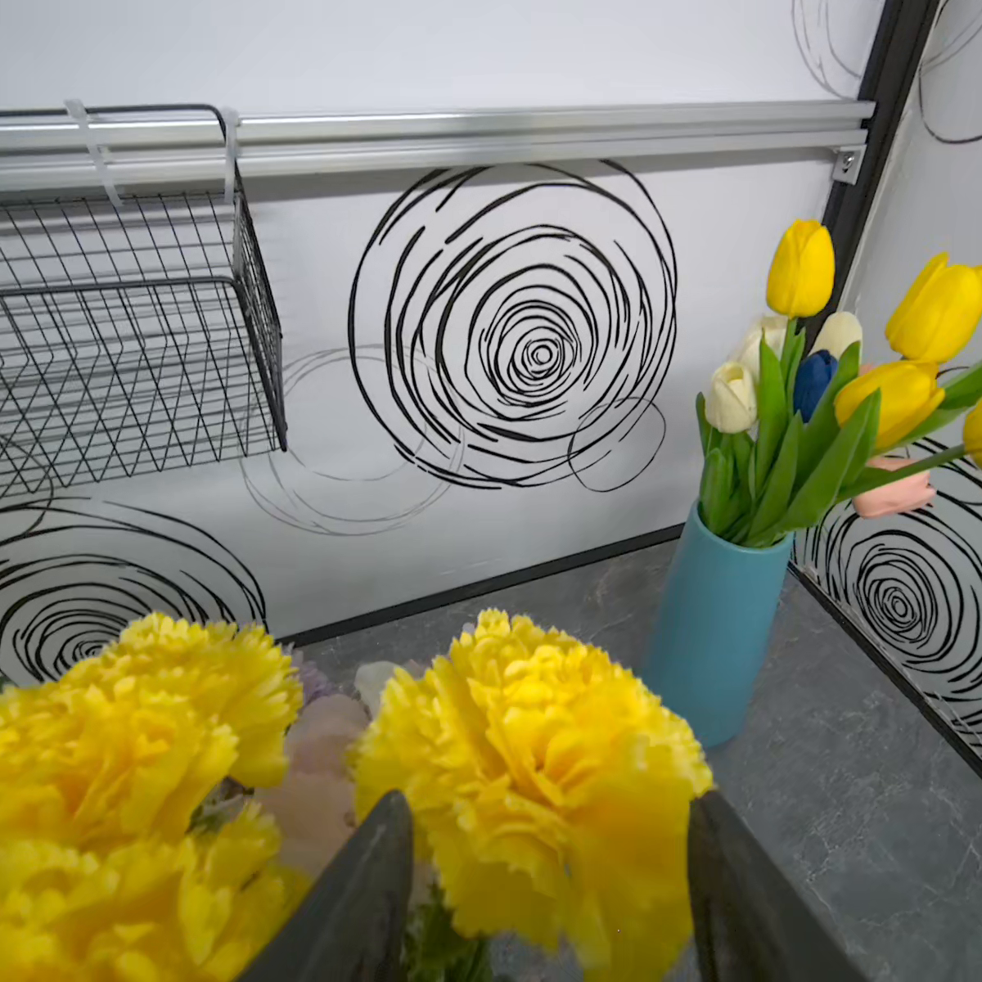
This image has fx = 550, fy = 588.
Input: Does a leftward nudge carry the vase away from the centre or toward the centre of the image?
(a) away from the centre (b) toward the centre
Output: (b) toward the centre
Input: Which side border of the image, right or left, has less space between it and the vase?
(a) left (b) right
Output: (b) right
